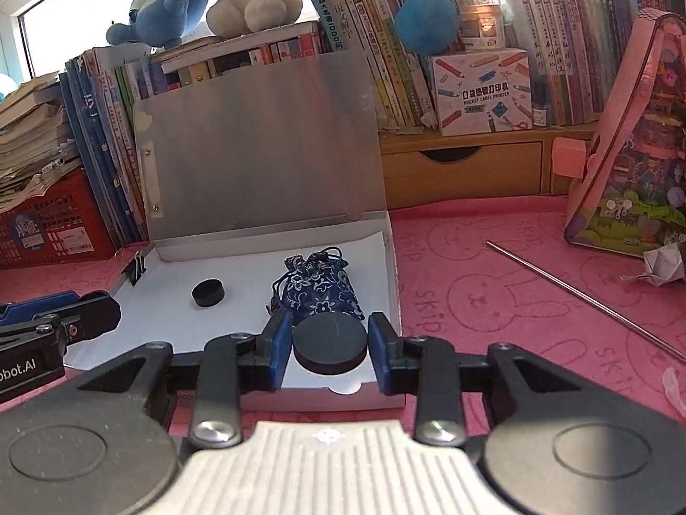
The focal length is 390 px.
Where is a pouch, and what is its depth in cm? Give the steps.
Position in the image: (320, 287)
Edges: (272, 289), (351, 283)
Size in the image = √((351 − 272)² + (289 − 283)²) = 79 px
True size ≈ 7.1 cm
Depth = focal length × true size ÷ size in the image = 390 × 7.1 ÷ 79 = 35.1 cm
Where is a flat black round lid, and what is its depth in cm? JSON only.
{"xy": [329, 338], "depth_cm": 14.0}
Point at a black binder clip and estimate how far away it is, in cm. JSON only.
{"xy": [138, 266], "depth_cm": 42.0}
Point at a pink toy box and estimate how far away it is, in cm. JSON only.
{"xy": [646, 144], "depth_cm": 26.6}
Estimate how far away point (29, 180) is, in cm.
43.5
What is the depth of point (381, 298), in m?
0.336
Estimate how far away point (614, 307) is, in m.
0.263
